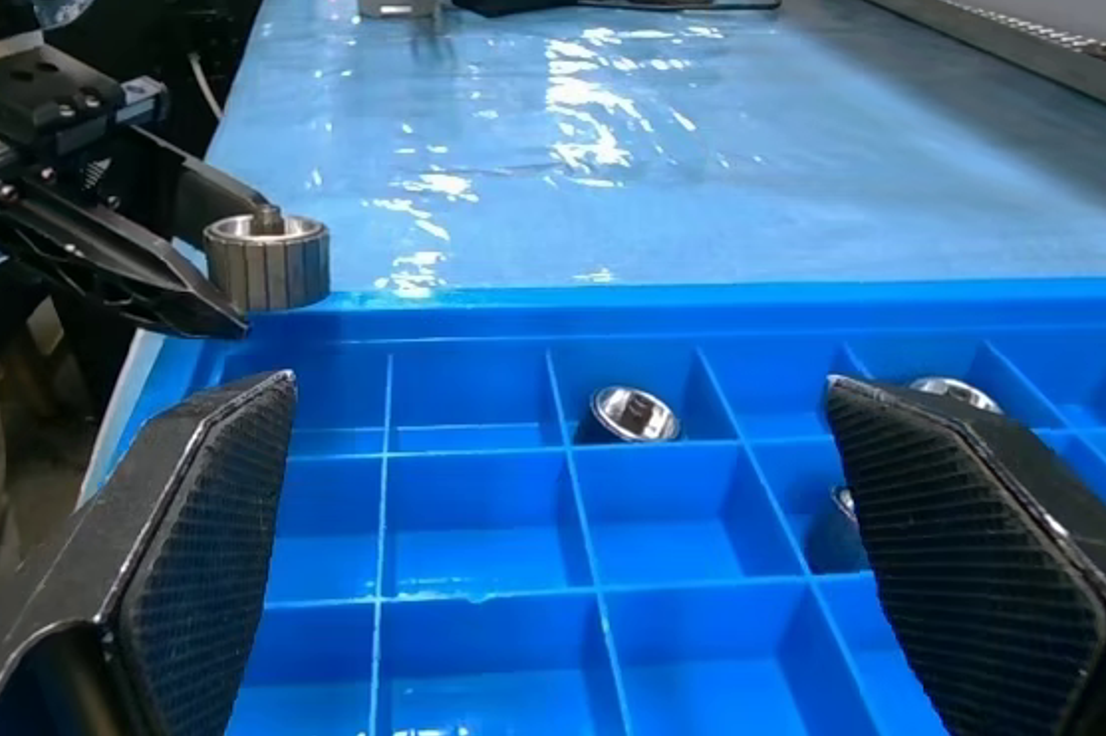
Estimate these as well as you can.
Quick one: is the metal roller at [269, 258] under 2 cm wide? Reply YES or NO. NO
